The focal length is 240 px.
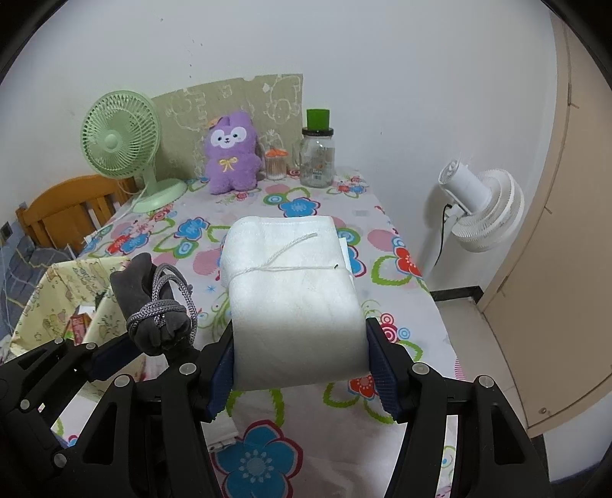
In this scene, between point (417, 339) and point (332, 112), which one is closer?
point (417, 339)

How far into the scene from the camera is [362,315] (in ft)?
0.36

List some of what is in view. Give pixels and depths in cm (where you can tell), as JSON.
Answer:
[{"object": "plain white wall", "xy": [344, 46]}, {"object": "floral tablecloth", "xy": [325, 414], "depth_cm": 18.9}]

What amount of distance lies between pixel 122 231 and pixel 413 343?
612 millimetres

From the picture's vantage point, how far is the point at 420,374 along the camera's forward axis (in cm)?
7.0

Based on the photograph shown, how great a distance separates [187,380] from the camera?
67 mm

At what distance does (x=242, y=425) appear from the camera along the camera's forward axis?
0.587ft

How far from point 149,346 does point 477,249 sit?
751 mm

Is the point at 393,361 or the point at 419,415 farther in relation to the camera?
the point at 393,361

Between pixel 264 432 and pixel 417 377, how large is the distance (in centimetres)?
17.6

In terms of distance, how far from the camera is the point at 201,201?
513 millimetres

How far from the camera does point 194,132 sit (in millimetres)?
544

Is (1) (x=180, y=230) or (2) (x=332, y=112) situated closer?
(1) (x=180, y=230)

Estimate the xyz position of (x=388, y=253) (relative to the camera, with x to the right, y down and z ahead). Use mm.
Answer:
(135, -15, 363)

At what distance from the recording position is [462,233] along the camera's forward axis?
582mm

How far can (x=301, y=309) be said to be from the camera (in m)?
0.10

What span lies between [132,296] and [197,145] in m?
0.63

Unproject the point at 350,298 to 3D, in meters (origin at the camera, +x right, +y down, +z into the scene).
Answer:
(0.023, 0.017, 0.113)
